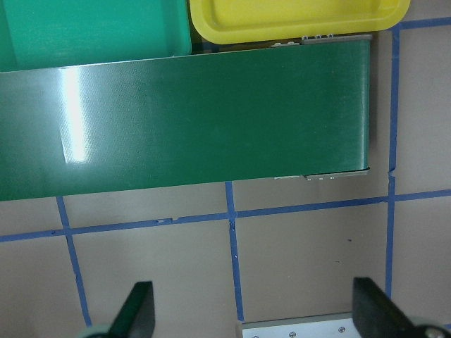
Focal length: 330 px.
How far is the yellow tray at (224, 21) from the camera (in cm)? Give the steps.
Physical size ≈ 24.7 cm
Opposite edges: (193, 22), (397, 22)
Apparent size = 397 - 193 = 204 px
Distance = focal length * physical size / apparent size = 330 * 24.7 / 204 = 40.0 cm
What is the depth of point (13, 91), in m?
0.370
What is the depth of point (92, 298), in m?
0.519
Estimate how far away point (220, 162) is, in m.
0.391
